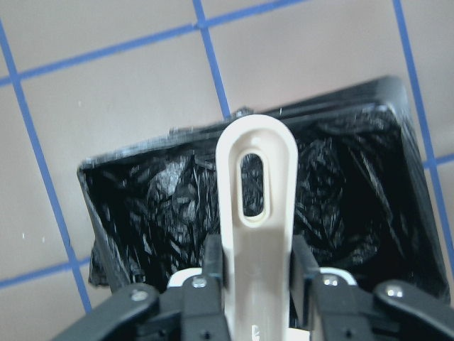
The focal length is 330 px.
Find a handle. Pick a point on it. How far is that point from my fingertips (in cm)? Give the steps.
Where the fingertips would meet: pixel (256, 250), depth: about 15.9 cm
Handle: pixel (256, 241), depth: about 15.4 cm
Forward = object depth - fingertip depth = 15.4 - 15.9 = -0.5 cm
Right of the fingertips: about 0.0 cm
Down from the fingertips: about -0.5 cm
Straight-line distance = sqrt(forward^2 + right^2 + down^2) = sqrt((-0.5)^2 + 0.0^2 + (-0.5)^2) = 0.7 cm
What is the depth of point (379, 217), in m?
0.38
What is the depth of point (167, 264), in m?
0.40
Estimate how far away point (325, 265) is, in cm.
41.1
